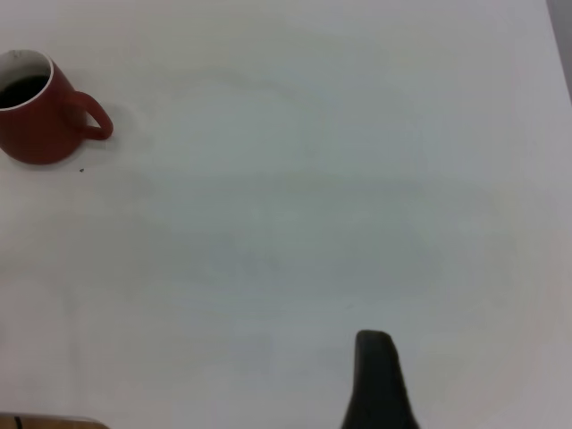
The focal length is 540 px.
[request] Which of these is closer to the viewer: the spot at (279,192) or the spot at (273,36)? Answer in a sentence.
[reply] Between the spot at (279,192) and the spot at (273,36), the one that comes first in depth is the spot at (279,192).
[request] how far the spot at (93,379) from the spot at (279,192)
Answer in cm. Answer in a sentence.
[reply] The vector from the spot at (93,379) to the spot at (279,192) has a length of 25.0 cm.
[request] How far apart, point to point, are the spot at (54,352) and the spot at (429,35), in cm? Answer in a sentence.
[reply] From the spot at (54,352) to the spot at (429,35) it is 54.7 cm.
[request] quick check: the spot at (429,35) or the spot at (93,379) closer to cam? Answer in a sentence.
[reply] From the camera's viewpoint, the closer of the spot at (429,35) and the spot at (93,379) is the spot at (93,379).
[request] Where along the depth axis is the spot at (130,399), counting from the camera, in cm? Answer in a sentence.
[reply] From the look of it, the spot at (130,399) is 47.1 cm from the camera.
